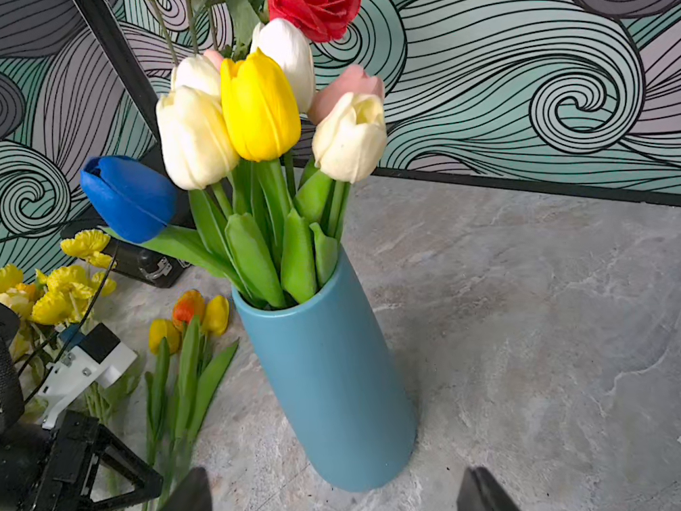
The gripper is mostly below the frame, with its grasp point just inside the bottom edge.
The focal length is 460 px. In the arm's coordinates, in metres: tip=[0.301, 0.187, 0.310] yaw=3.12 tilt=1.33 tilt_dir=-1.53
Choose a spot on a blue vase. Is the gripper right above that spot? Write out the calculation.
Blue vase: pixel (329, 382)
Where the gripper would land: below the image
Error right in the image: about -0.042 m
Error up in the image: about 0.125 m
Image right, in the arm's axes = (cos(yaw), sin(yaw)) = (cos(3.12), sin(3.12)) = (-1.000, 0.022)
Image up, in the arm's axes = (-sin(yaw), cos(yaw)) = (-0.022, -1.000)
Move = error right * image right + error up * image up = -0.042 * (-1.000, 0.022) + 0.125 * (-0.022, -1.000) = (0.039, -0.126) m
Goal = tip + move = (0.301, 0.187) + (0.039, -0.126) = (0.340, 0.061) m
Length of the move = sqrt(0.039^2 + (-0.126)^2) = 0.132 m
Lined up (within 0.02 m)? 0.132 >= 0.02, so no
